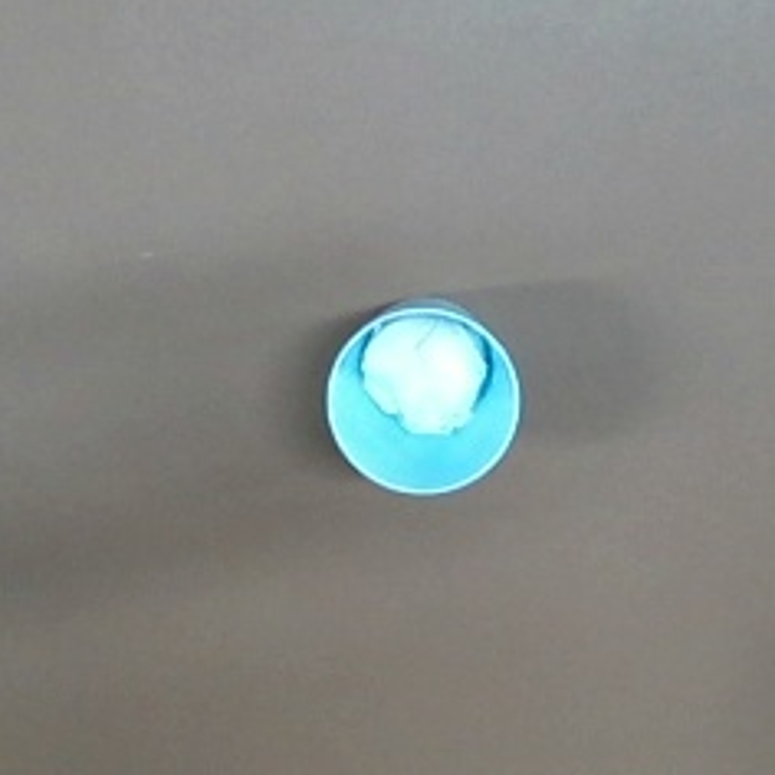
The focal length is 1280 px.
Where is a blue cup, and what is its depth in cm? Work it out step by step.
Position in the image: (408, 461)
Opposite edges: (356, 333), (490, 467)
Span in the image = √((490 − 356)² + (467 − 333)²) = 190 px
Actual span ≈ 8.5 cm
Distance from the camera = focal length × actual span ÷ span in the image = 1280 × 8.5 ÷ 190 = 57.3 cm
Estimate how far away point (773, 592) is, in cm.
61.4
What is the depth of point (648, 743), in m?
0.636
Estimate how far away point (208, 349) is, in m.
0.586
